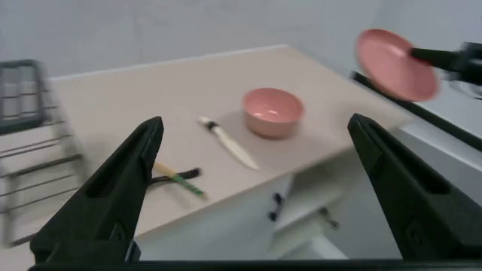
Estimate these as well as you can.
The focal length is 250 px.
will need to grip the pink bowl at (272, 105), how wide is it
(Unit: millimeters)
141 mm

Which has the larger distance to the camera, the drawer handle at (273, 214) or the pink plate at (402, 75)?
the drawer handle

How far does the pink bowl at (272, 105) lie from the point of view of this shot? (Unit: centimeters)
63.9 cm

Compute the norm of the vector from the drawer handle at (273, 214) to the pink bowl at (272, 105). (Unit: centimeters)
28.1 cm

